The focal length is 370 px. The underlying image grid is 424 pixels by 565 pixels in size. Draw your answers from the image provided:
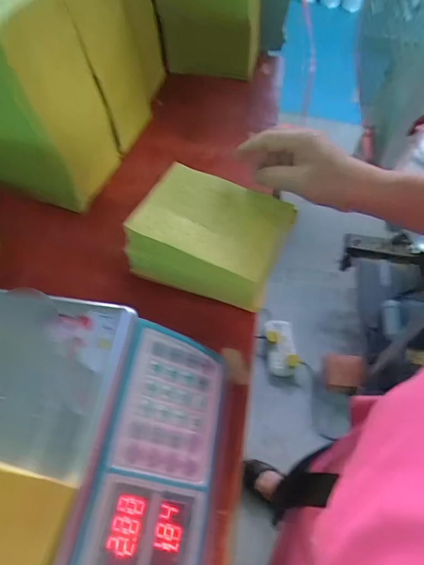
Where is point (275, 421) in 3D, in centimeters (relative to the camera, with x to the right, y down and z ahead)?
(21.5, 46.9, 125.9)

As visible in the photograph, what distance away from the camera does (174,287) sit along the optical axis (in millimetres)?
456

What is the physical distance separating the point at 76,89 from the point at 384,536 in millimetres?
515

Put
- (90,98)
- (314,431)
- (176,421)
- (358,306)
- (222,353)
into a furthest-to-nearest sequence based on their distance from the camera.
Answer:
(358,306), (314,431), (90,98), (222,353), (176,421)

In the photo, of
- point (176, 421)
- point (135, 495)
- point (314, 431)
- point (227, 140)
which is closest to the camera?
point (135, 495)

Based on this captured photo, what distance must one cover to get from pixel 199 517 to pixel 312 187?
0.309 metres

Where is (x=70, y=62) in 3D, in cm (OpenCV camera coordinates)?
(-16.4, -25.5, 43.4)

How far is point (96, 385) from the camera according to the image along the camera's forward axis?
30.0cm

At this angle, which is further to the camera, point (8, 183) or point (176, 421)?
point (8, 183)

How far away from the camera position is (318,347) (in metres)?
1.414

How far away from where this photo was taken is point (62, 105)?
18.62 inches

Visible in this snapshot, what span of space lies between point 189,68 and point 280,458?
1141 millimetres

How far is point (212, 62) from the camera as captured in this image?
727 millimetres

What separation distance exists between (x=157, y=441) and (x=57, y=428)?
0.081 m

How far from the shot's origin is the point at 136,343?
33.3 cm

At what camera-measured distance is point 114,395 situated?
0.305m

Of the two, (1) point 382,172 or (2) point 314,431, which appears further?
(2) point 314,431

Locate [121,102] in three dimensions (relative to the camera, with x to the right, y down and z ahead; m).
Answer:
(-0.146, -0.291, 0.605)

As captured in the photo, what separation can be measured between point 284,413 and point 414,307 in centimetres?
54.5

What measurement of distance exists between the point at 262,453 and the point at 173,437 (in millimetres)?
1017

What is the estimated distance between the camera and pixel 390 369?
3.421 feet

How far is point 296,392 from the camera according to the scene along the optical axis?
1.292 m

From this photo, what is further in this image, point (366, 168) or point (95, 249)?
point (95, 249)
